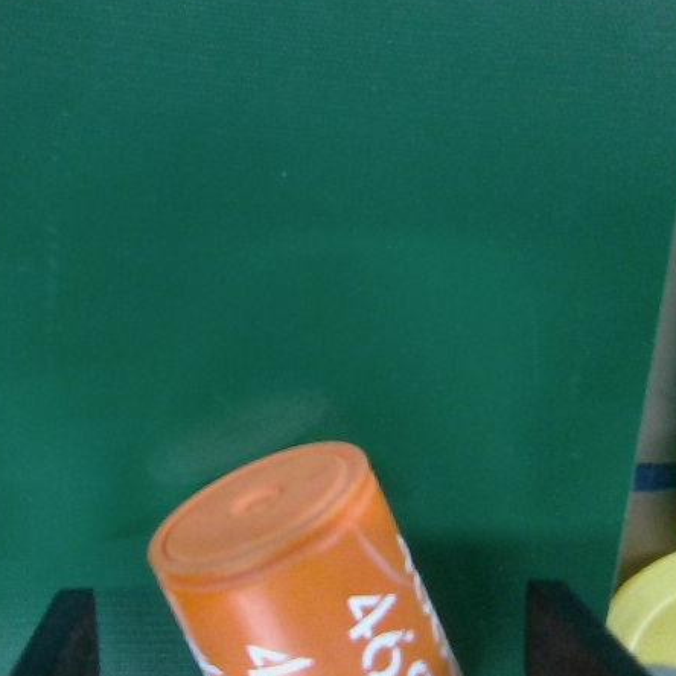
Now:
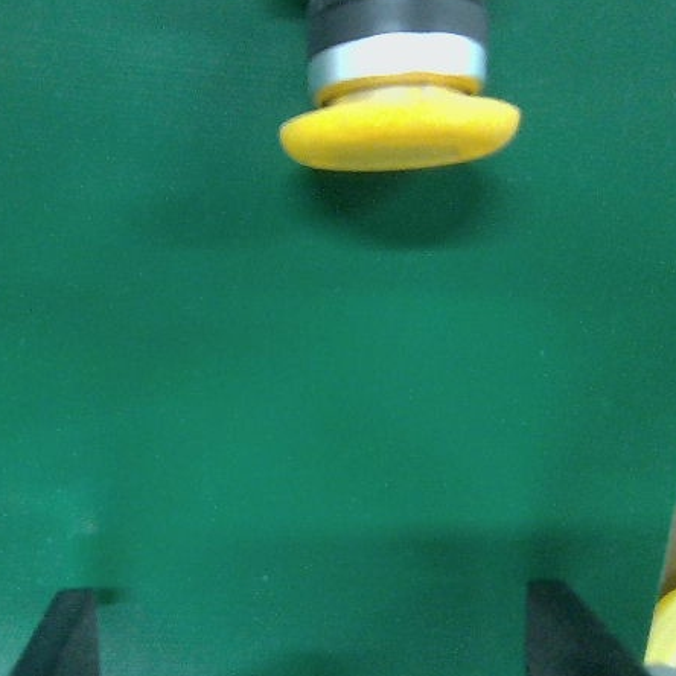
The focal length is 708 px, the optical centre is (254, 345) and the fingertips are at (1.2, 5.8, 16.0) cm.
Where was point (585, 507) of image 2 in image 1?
[553, 503]
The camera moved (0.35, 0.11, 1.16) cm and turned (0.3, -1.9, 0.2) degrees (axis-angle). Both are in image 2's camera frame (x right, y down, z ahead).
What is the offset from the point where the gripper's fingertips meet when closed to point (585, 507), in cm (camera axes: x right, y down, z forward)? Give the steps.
In image 1: (553, 503)
Lens distortion: small
Without the rotation = (553, 503) rotated by (-0.3, 1.9, -0.2) degrees = (582, 508)
Disparity in x = 582 - 585 = -3 px, too small to triangulate
Depth by eye: about 14.6 cm
Right of the camera = (x - centre x) * depth / focal length = (585 - 254) * 14.6 / 708 = 6.8 cm
Down from the camera = (y - centre y) * depth / focal length = (507 - 345) * 14.6 / 708 = 3.3 cm
Offset = (right, down, depth) - fingertips = (6.8, 3.3, 14.6) - (1.2, 5.8, 16.0) = (5.6, -2.5, -1.4) cm
Between the fingers? no
